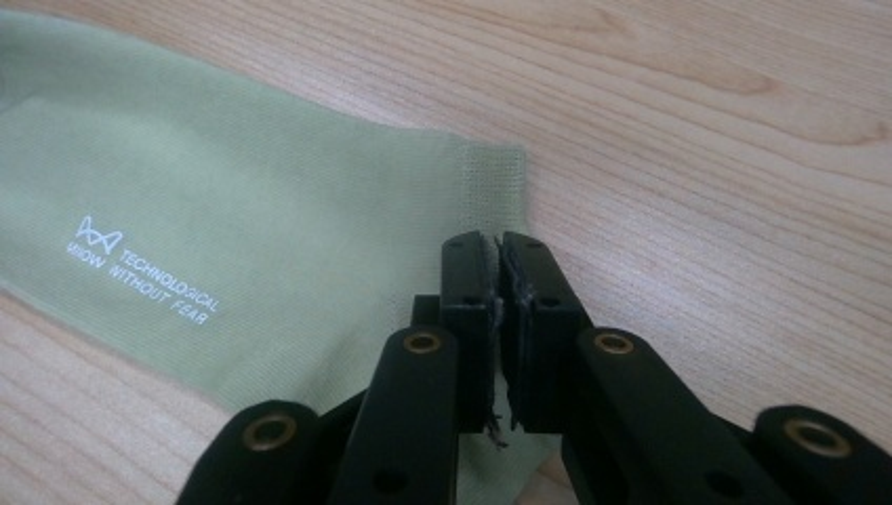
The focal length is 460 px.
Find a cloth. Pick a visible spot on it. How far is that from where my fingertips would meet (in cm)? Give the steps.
Where the fingertips would meet: pixel (481, 278), depth ~ 11.2 cm
Cloth: pixel (228, 217), depth ~ 9.5 cm
Forward = object depth - fingertip depth = 9.5 - 11.2 = -1.7 cm
Right of the fingertips ~ -5.4 cm
Down from the fingertips ~ -1.4 cm
Straight-line distance = sqrt(forward**2 + right**2 + down**2) = sqrt((-1.7)**2 + (-5.4)**2 + (-1.4)**2) = 5.8 cm
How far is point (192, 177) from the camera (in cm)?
9.6
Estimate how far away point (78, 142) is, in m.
0.099
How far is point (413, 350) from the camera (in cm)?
6.9
